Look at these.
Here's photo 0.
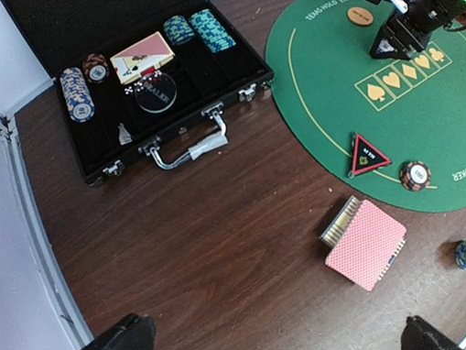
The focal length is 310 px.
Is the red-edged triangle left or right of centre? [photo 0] right
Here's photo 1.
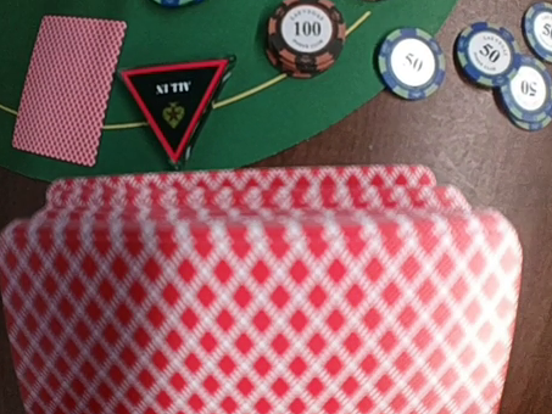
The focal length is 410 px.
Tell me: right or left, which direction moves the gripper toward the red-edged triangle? left
